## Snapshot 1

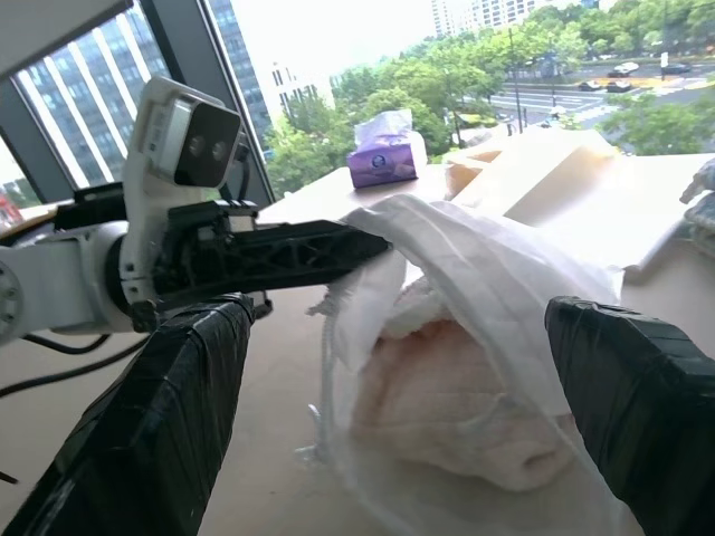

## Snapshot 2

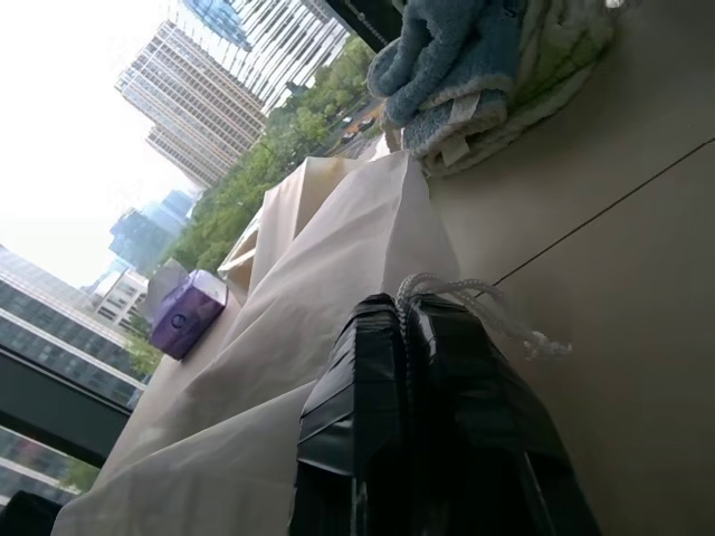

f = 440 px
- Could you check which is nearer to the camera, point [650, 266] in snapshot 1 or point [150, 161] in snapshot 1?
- The nearer one is point [150, 161] in snapshot 1.
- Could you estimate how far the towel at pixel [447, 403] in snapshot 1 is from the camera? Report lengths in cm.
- Its depth is about 21.2 centimetres.
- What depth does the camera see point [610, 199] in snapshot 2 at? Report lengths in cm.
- Roughly 18.2 centimetres.
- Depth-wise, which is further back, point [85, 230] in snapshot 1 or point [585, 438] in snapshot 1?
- Point [85, 230] in snapshot 1 is farther.
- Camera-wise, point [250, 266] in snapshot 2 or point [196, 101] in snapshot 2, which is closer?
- point [250, 266] in snapshot 2
